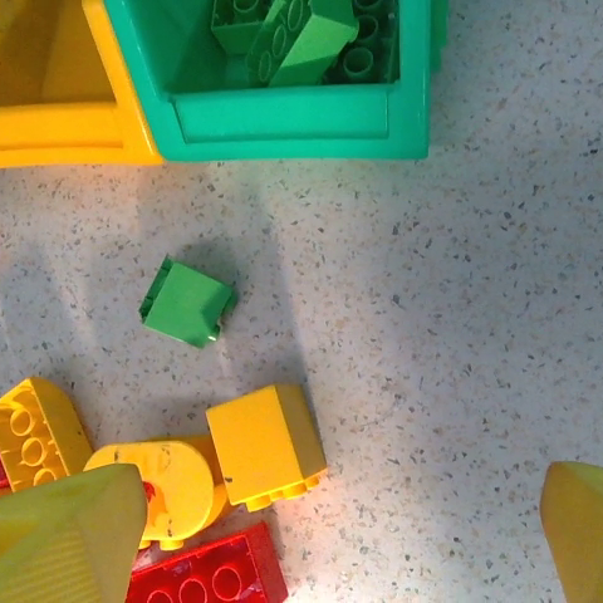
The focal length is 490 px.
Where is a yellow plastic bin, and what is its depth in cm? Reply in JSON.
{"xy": [33, 88], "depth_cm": 28.1}
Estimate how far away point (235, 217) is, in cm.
24.4
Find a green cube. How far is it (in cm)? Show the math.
Position in the image: (186, 302)
Edges: (172, 335), (202, 274)
Size in pixels = sqrt((202 - 172)^2 + (335 - 274)^2) = 68 px
True size: about 3.0 cm
Distance = focal length * true size / size in pixels = 490 * 3.0 / 68 = 21.6 cm
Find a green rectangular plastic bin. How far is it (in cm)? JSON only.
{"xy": [205, 112], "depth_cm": 20.5}
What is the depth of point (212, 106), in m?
0.202
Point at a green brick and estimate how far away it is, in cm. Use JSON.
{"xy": [303, 34], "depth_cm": 18.5}
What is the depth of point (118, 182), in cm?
26.7
